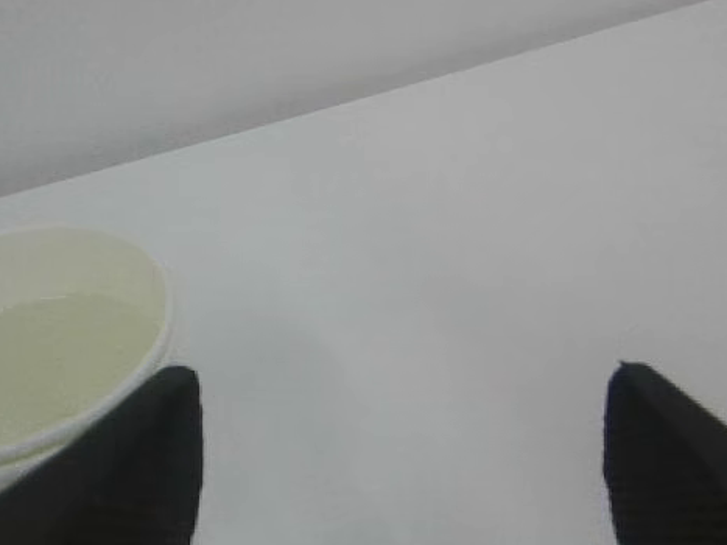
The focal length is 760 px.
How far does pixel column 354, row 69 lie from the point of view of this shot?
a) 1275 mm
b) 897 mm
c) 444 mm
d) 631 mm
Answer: c
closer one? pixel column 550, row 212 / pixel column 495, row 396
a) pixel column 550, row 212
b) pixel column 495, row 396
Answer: b
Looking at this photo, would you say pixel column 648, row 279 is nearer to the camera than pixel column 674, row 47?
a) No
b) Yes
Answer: b
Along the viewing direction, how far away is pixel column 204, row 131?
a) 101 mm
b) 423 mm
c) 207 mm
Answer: b
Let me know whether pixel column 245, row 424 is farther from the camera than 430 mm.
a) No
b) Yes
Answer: a
